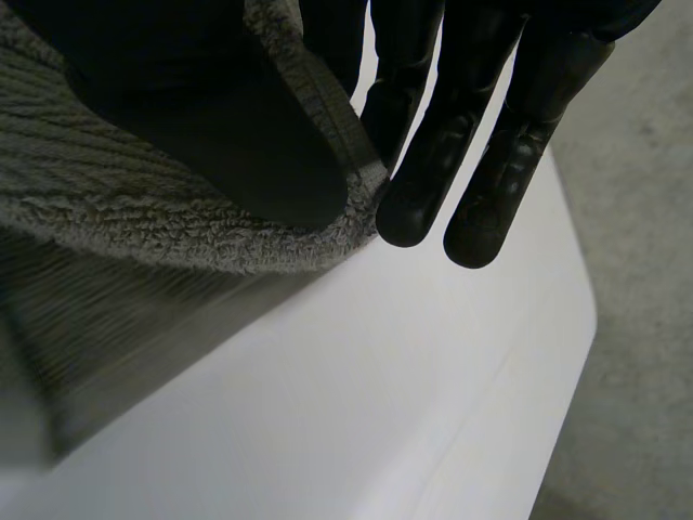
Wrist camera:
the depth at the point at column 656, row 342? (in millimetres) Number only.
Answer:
576
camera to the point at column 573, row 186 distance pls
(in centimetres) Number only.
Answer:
56.9
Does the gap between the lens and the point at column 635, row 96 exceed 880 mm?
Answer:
no
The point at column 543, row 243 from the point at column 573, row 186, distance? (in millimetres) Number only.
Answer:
135
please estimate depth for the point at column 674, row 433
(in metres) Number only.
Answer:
0.607
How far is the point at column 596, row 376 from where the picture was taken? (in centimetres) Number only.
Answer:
64.6
